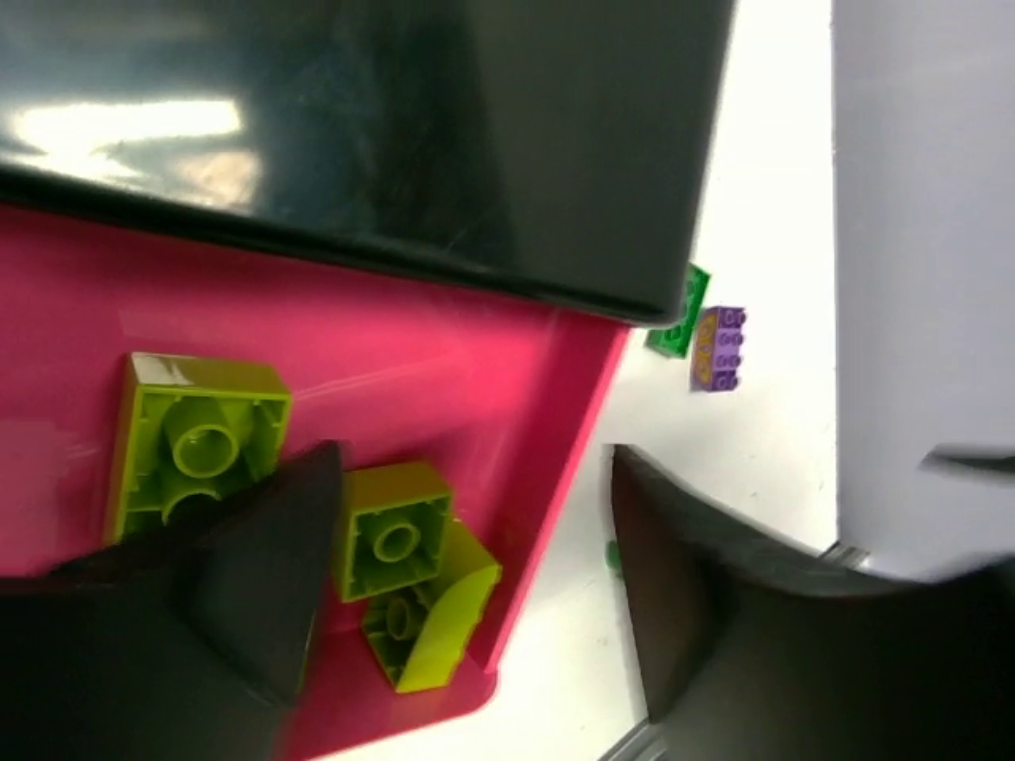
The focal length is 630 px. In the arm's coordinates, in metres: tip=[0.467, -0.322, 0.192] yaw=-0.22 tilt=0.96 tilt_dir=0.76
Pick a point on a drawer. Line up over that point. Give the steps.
Drawer: at (476, 460)
Spot straight below the gripper: (388, 429)
Offset right in the picture ≈ 0.033 m
Offset up in the picture ≈ -0.014 m
Picture right, in the arm's axes = (cos(yaw), sin(yaw)) = (cos(-0.22), sin(-0.22)) = (0.976, -0.218)
Picture up, in the arm's axes = (-sin(yaw), cos(yaw)) = (0.218, 0.976)
Move = offset right · picture right + offset up · picture up = 0.033 · (0.976, -0.218) + (-0.014) · (0.218, 0.976) = (0.029, -0.021) m
Goal = tip + move = (0.467, -0.322) + (0.029, -0.021) = (0.496, -0.343) m
Distance to move = √(0.029² + (-0.021)²) = 0.036 m
Lined up to begin with (within 0.02 m)? 0.036 ≥ 0.02, so no
